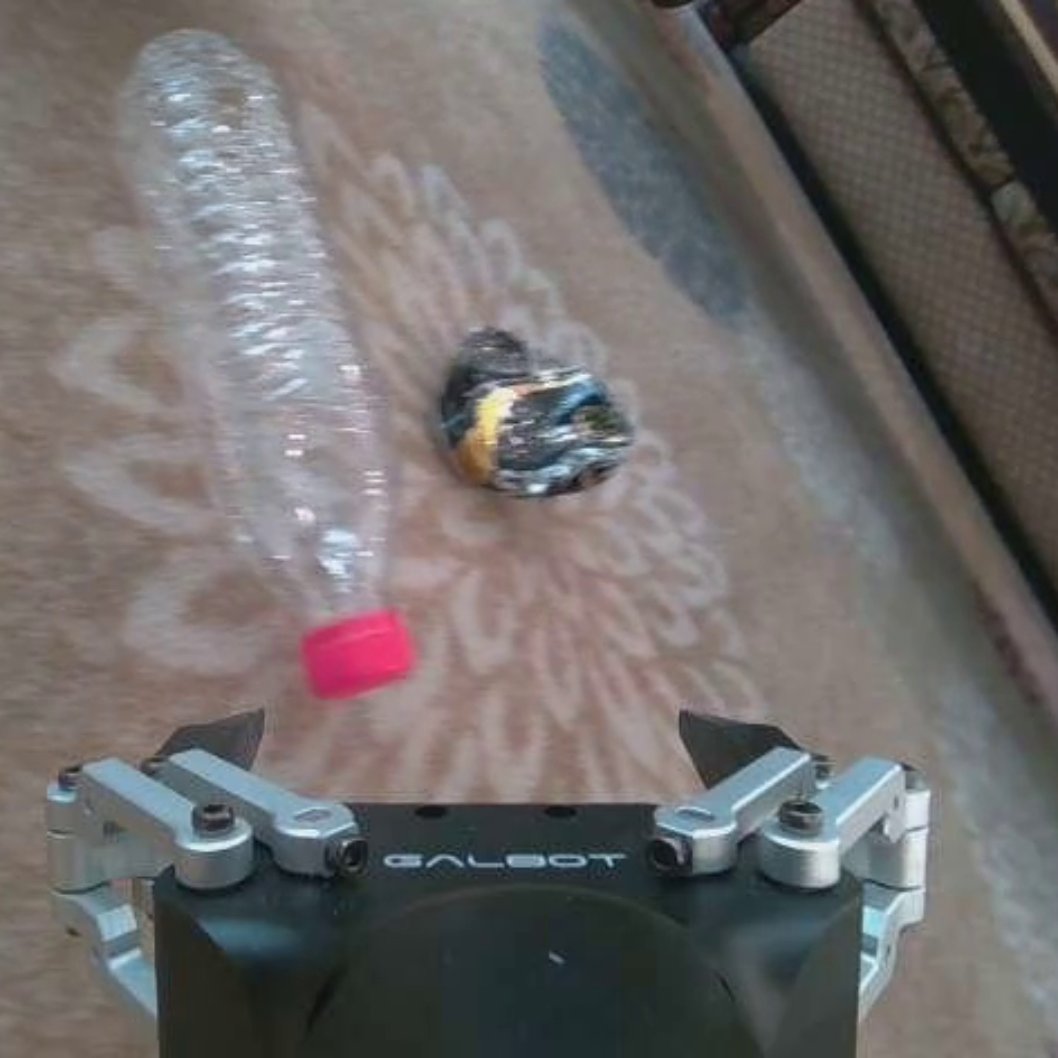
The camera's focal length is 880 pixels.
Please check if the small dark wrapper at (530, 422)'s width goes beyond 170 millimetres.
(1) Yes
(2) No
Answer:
(2) No
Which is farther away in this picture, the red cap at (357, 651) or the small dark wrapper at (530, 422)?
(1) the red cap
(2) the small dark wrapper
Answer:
(2) the small dark wrapper
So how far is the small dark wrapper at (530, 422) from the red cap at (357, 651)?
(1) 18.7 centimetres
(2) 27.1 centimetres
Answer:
(1) 18.7 centimetres
